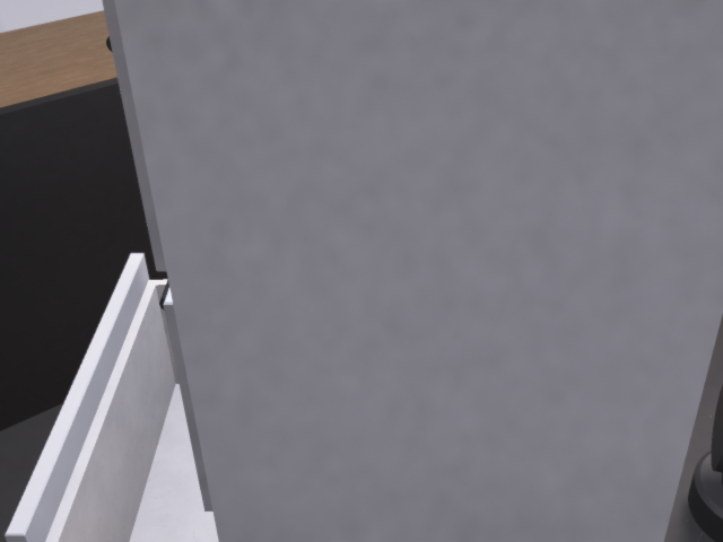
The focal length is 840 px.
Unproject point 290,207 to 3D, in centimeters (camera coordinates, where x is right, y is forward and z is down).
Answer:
(-2.9, 34.5, -2.6)

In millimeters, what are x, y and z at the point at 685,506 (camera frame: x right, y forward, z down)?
(270, 702, 196)

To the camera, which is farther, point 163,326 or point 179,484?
point 163,326

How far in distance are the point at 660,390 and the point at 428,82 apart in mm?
191

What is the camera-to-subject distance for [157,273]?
45.44 inches

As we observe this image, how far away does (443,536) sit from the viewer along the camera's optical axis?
45.9 centimetres

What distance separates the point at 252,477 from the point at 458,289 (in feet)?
0.507

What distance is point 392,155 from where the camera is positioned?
33.2 cm

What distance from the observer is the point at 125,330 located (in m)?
0.696

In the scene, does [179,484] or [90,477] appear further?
[179,484]

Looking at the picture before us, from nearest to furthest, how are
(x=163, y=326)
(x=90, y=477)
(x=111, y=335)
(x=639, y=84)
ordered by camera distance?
(x=639, y=84)
(x=90, y=477)
(x=111, y=335)
(x=163, y=326)

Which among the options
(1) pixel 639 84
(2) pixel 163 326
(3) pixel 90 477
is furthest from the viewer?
(2) pixel 163 326

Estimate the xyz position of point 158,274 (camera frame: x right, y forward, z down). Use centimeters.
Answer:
(-27.8, 115.6, 0.5)

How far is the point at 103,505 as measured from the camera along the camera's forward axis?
61.0 centimetres

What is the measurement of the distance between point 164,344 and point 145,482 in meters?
0.131

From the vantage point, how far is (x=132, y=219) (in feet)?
3.588

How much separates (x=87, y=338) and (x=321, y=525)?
0.760 metres

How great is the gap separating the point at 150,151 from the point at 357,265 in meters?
0.097

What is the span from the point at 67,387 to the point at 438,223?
92.3cm

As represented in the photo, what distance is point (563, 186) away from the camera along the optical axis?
33.9 centimetres

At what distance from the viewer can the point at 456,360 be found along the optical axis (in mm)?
390

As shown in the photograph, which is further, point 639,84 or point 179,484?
point 179,484

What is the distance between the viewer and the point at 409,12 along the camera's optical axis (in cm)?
30.1
